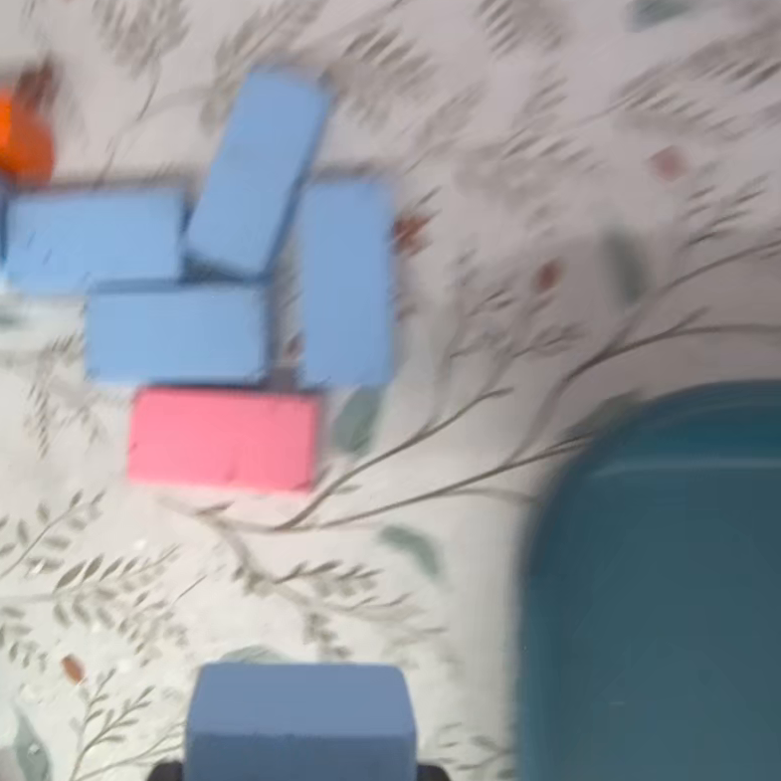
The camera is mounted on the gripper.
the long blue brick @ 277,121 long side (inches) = 3
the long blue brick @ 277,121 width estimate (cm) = 3
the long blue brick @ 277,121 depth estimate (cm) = 22
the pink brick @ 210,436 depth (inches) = 9
